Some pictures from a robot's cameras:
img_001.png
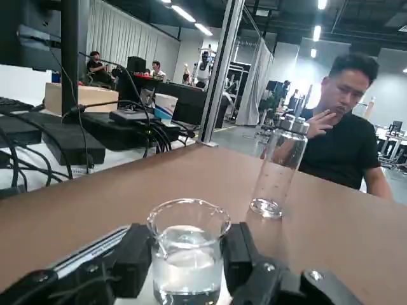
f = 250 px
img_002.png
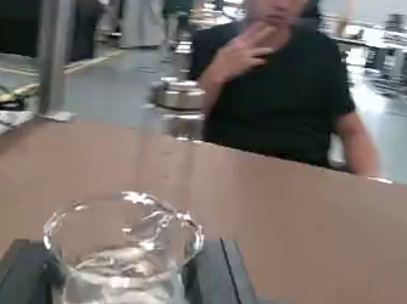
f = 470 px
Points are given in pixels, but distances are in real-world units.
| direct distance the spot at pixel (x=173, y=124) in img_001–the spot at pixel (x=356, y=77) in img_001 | 73.9 cm |
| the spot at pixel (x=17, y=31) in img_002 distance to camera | 481.5 cm |
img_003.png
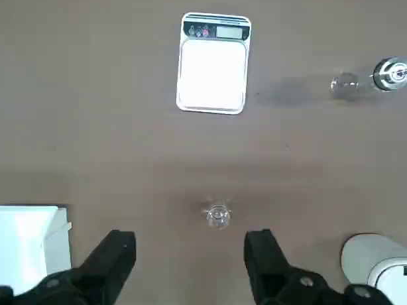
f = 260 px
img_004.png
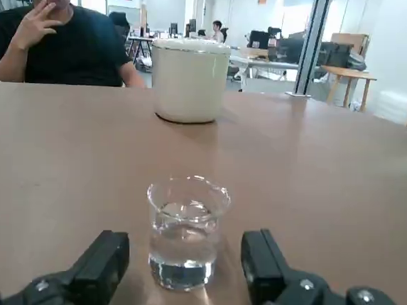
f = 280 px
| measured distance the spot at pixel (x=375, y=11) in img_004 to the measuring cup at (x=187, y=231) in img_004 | 499.8 cm |
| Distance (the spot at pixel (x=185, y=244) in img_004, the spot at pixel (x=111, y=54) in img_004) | 116.4 cm |
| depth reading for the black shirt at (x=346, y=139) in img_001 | 111.6 cm |
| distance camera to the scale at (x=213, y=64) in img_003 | 54.2 cm |
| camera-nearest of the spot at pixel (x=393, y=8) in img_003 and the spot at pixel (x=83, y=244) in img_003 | the spot at pixel (x=393, y=8) in img_003 |
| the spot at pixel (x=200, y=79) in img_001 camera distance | 610.8 cm |
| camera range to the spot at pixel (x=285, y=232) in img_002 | 57.9 cm |
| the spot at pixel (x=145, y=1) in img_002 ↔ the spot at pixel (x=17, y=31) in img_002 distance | 215.7 cm |
